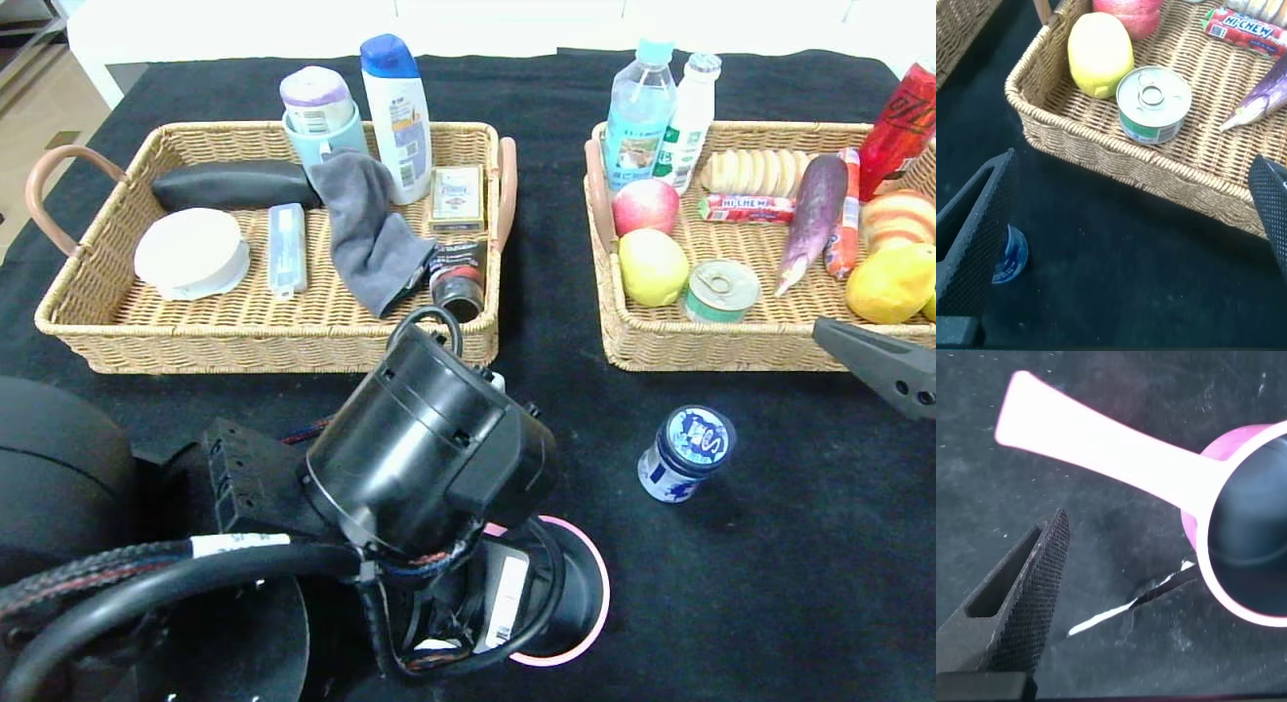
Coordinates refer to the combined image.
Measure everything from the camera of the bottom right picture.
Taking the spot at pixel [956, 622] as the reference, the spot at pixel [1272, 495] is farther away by 8 cm.
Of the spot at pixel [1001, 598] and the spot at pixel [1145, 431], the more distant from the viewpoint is the spot at pixel [1145, 431].
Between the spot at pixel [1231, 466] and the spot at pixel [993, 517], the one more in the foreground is the spot at pixel [1231, 466].
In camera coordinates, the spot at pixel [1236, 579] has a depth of 15 cm.
